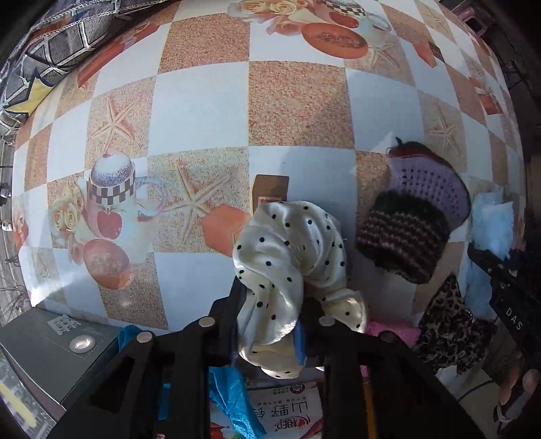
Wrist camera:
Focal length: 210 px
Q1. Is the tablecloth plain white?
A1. No, it's patterned.

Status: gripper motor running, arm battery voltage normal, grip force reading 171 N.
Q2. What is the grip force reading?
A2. The grip force reading is 171 N.

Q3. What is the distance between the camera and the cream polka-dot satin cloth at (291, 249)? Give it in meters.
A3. 0.097 m

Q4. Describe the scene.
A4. A black gripper is over a table covered with a checkered cloth printed with cups and starfish. A cream cloth with dark dots is at the gripper, and a purple and dark knitted item lies to its right. Bright blue material is near the bottom, with more fabric pieces along the right side.

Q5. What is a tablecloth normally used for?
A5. Covering and protecting a table.

